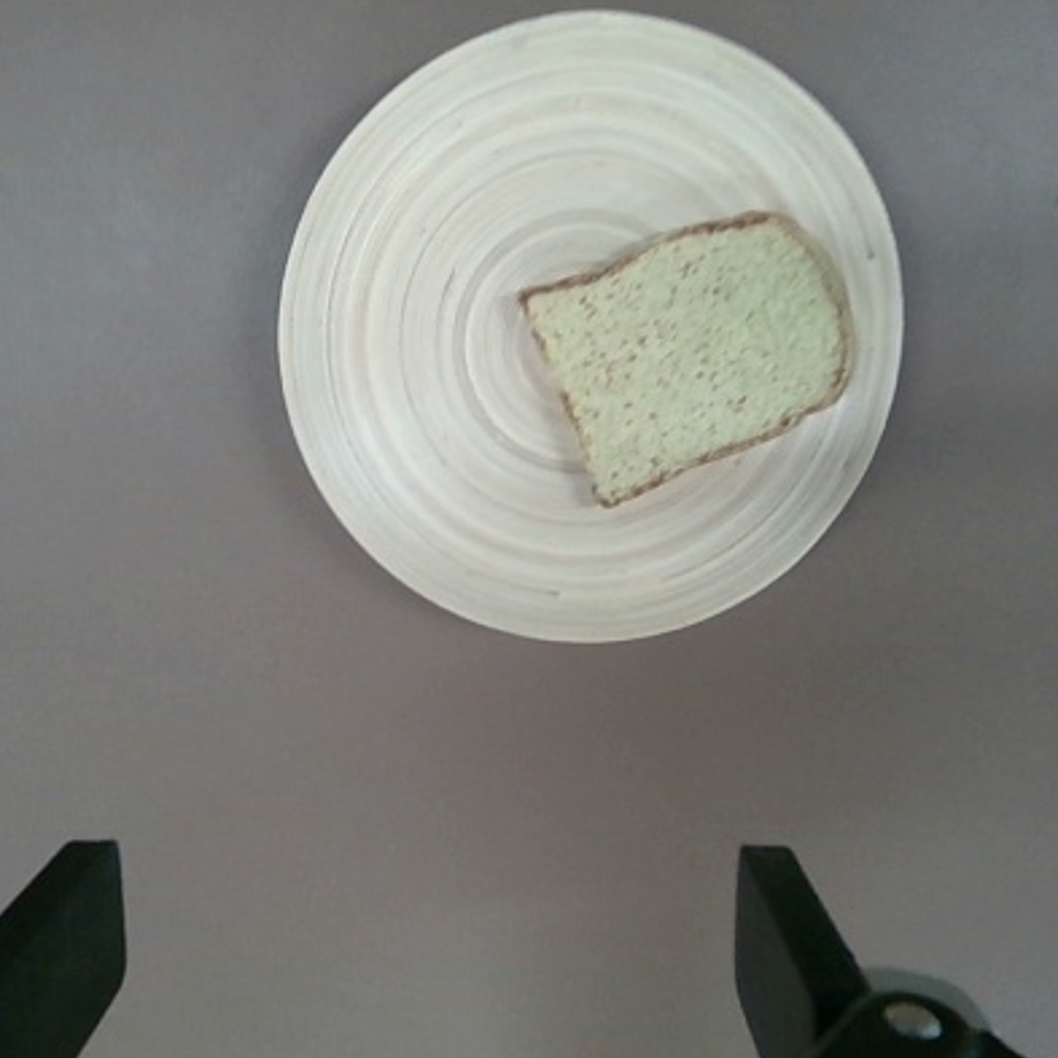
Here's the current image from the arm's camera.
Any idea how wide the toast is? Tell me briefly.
Roughly 6 inches.
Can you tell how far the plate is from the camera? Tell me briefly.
21 inches.
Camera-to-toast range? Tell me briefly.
Roughly 20 inches from the viewpoint.
